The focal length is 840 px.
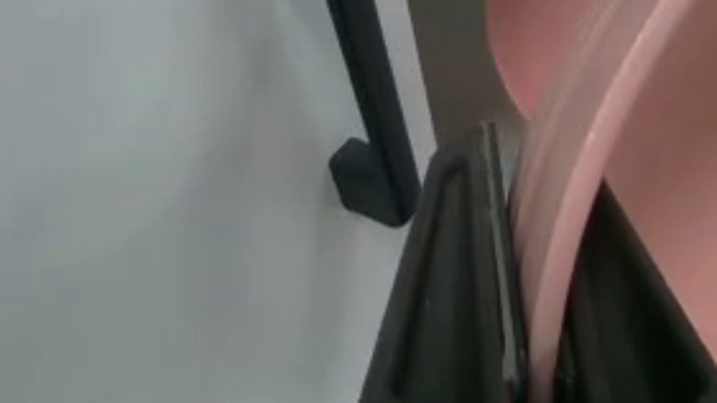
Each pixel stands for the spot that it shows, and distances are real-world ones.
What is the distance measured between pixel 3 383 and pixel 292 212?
0.286 feet

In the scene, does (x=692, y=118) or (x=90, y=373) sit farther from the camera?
(x=90, y=373)

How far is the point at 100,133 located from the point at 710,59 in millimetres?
120

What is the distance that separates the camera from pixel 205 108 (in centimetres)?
19.9

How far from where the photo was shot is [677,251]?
0.14 meters

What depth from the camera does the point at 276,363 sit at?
262 mm

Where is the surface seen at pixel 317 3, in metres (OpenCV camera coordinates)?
(-0.010, -0.051, 0.217)

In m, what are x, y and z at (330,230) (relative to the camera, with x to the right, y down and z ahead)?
(-0.008, 0.009, 0.259)

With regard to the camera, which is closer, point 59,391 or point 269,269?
point 59,391

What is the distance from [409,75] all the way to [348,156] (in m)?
0.04

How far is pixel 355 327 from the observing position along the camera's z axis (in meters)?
0.29

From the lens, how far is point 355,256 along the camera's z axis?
10.83 inches

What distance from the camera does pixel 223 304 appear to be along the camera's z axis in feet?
0.75

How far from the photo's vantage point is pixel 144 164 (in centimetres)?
19.0

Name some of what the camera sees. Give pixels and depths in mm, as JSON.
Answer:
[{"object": "handle", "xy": [363, 34], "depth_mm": 207}]

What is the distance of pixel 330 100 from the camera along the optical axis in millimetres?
236

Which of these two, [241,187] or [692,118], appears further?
[241,187]
